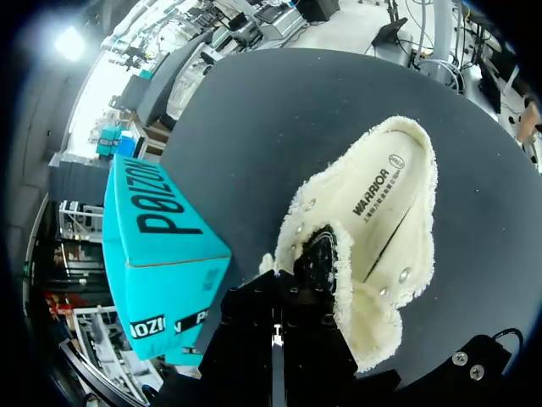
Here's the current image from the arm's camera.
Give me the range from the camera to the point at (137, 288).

about 13.4 centimeters

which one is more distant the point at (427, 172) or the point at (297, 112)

the point at (297, 112)

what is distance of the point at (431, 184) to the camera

about 10.2 centimeters

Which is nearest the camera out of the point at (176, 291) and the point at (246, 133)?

the point at (176, 291)

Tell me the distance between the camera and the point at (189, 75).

about 190.7 centimeters

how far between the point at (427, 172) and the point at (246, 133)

about 25.7 centimeters

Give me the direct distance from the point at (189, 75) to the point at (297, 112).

about 292.0 centimeters

